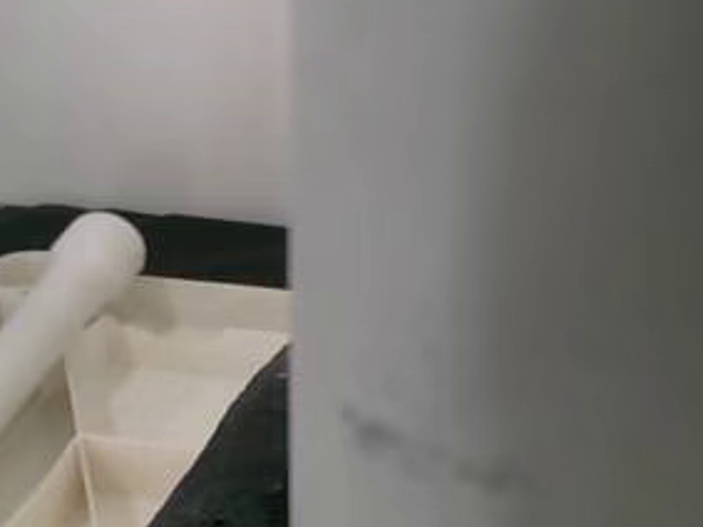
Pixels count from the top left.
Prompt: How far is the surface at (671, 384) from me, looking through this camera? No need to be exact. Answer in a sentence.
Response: The depth of the surface at (671, 384) is 60 mm.

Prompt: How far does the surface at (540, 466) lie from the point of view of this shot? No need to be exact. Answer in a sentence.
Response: The camera is separated from the surface at (540, 466) by 63 mm.

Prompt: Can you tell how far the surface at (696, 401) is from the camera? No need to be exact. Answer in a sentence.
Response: From the viewpoint of this photo, the surface at (696, 401) is 60 mm away.

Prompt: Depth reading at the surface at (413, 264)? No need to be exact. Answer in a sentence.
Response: Looking through the camera, the surface at (413, 264) is about 63 mm away.

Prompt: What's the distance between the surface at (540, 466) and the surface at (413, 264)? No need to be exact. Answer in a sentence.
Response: The segment joining the surface at (540, 466) and the surface at (413, 264) has a length of 15 mm.

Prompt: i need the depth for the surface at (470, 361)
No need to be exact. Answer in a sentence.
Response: In camera coordinates, the surface at (470, 361) has a depth of 63 mm.

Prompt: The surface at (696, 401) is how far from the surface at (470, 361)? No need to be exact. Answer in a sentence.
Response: From the surface at (470, 361) to the surface at (696, 401) it is 14 mm.

